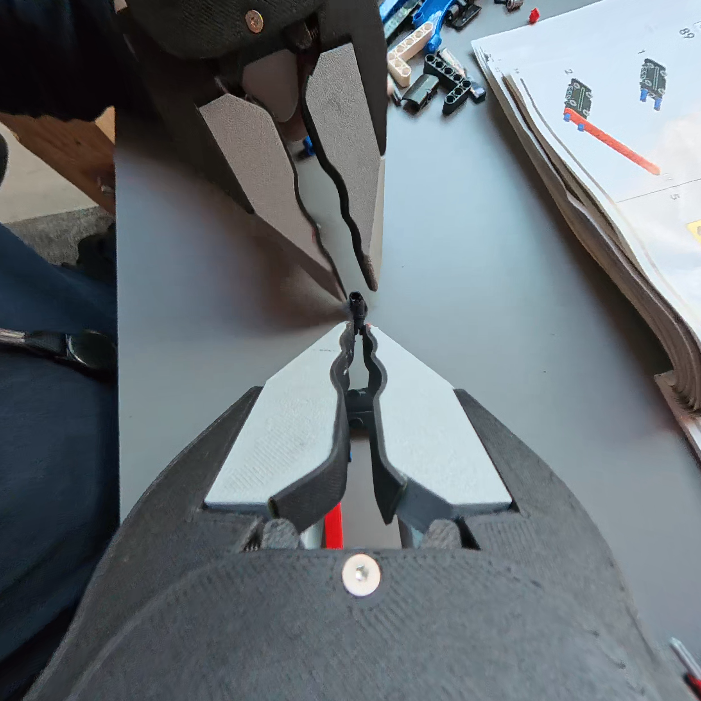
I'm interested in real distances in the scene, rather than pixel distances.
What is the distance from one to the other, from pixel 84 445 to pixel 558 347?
290 millimetres

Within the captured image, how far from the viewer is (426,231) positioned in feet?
0.662

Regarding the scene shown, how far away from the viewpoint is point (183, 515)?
0.203 feet

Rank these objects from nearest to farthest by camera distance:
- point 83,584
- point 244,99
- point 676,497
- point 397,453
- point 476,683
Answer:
point 476,683
point 397,453
point 244,99
point 676,497
point 83,584

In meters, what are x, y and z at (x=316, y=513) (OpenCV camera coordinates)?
(-0.007, 0.037, 0.071)

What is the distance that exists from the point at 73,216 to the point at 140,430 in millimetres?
1239

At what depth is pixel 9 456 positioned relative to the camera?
169 millimetres

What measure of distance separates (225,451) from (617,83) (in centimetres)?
31.0

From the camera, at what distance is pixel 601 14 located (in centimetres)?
22.3

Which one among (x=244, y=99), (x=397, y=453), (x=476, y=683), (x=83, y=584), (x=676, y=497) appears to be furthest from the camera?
(x=83, y=584)

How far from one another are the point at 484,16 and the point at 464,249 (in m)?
0.185

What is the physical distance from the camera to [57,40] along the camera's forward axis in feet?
0.681

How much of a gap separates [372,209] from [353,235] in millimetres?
18

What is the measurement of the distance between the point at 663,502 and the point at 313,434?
20.0 centimetres

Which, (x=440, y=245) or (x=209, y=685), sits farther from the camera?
(x=440, y=245)

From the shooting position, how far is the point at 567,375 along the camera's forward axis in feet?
0.578

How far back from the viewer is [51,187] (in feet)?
3.540

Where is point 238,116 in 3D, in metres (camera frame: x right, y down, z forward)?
(-0.044, -0.094, 0.131)

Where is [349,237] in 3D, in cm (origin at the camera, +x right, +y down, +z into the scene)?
(0.1, -7.2, 20.5)

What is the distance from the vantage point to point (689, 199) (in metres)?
0.171

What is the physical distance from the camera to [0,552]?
161mm

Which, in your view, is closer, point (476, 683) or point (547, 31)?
point (476, 683)

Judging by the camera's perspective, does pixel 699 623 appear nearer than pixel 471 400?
No
